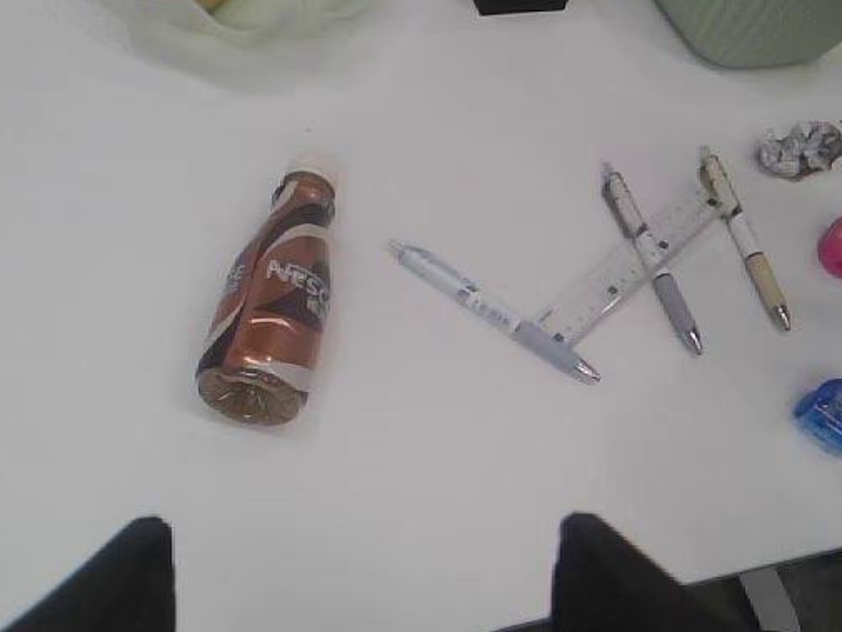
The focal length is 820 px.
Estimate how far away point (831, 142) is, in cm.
57.1
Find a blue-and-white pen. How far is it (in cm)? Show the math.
Location: (424, 264)
Edges: (390, 241), (595, 381)
Span in pixels = √((595 - 390)² + (381 - 241)²) = 248 px
Real span ≈ 14.9 cm
Depth = focal length × real span / span in pixels = 820 × 14.9 / 248 = 49.3 cm
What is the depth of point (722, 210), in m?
0.55
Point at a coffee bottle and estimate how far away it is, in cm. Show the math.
Location: (265, 336)
Edges: (231, 272), (329, 303)
Span in pixels = √((329 - 231)² + (303 - 272)²) = 103 px
Real span ≈ 5.4 cm
Depth = focal length × real span / span in pixels = 820 × 5.4 / 103 = 43.0 cm
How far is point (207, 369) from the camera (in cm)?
40.2
